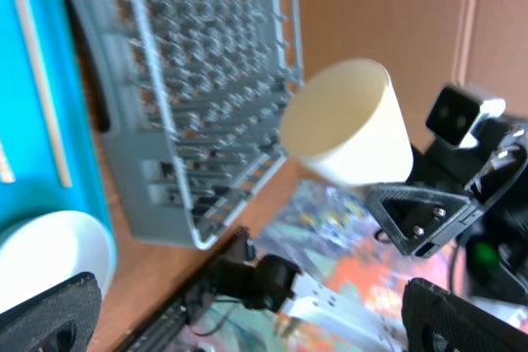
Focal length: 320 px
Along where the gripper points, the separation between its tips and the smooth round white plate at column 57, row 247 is 19 cm.
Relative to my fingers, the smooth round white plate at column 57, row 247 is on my left.
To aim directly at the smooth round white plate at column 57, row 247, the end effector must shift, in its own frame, down.
